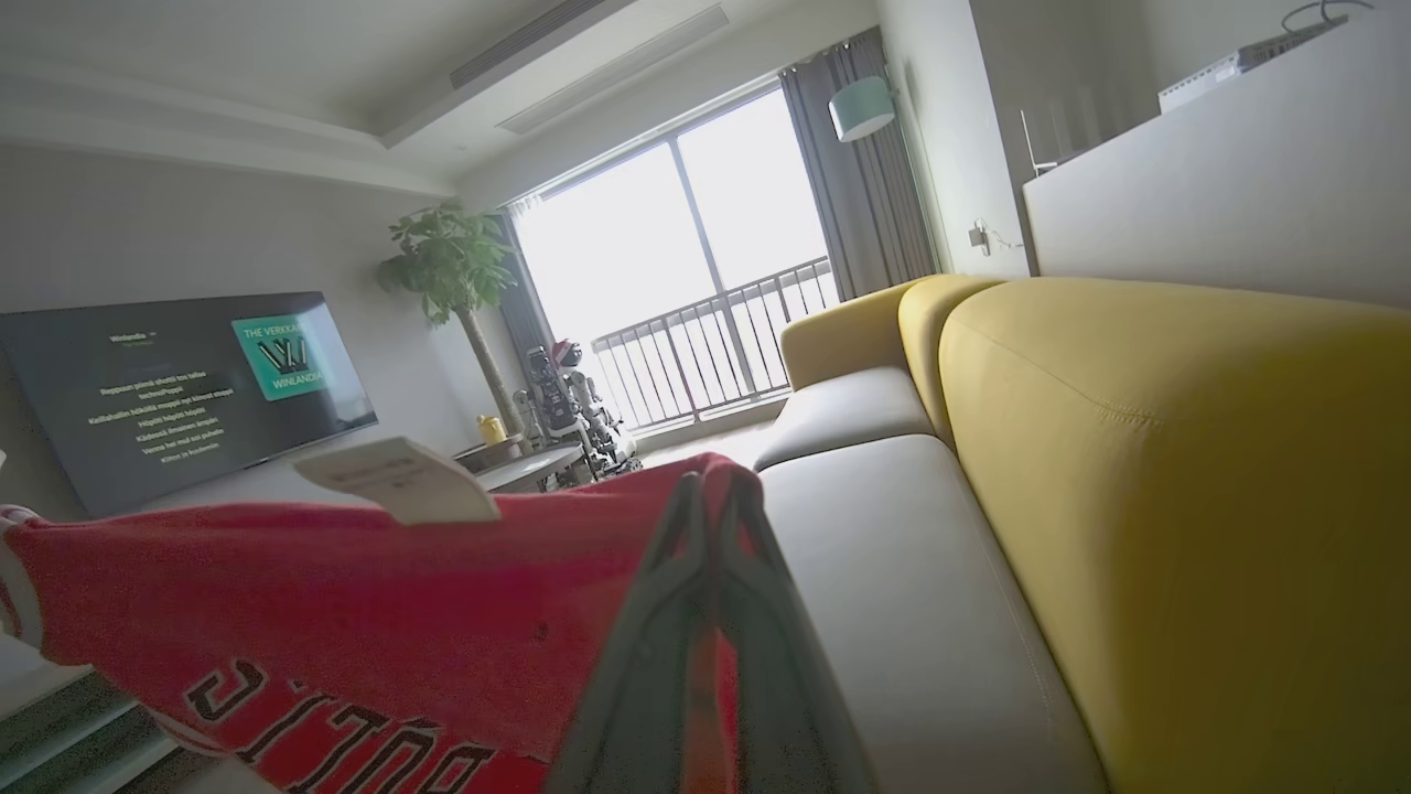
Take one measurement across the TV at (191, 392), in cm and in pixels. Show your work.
Physical span ≈ 66.4 cm
Opposite edges: (159, 303), (222, 477)
Span in the image = sqrt((222 - 159)^2 + (477 - 303)^2) = 185 px
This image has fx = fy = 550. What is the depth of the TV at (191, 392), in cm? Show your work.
Depth = focal length * physical span / span in the image = 550 * 66.4 / 185 = 197.4 cm
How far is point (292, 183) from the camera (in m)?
2.498
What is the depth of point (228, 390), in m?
2.039
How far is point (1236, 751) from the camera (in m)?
0.387
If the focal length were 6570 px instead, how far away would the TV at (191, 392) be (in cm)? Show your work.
Depth = focal length * physical span / span in the image = 6570 * 66.4 / 185 = 2358.1 cm
